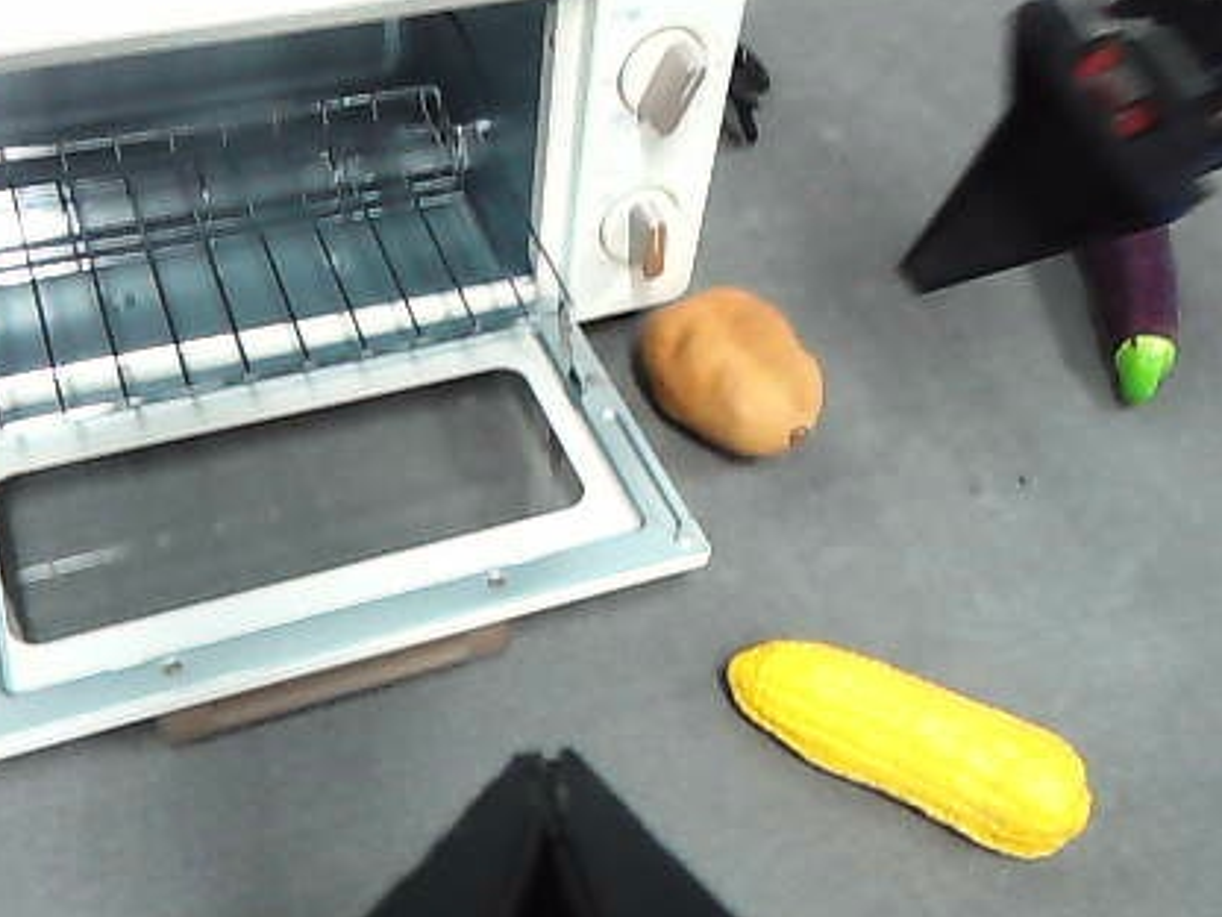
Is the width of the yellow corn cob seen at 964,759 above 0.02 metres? Yes.
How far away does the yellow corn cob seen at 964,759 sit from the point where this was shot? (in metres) 0.473 metres.
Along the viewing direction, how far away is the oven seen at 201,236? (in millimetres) 620 millimetres.
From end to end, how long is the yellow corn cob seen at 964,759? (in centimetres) 13.4 centimetres.
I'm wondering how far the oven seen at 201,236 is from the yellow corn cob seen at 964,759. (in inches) 15.9 inches.
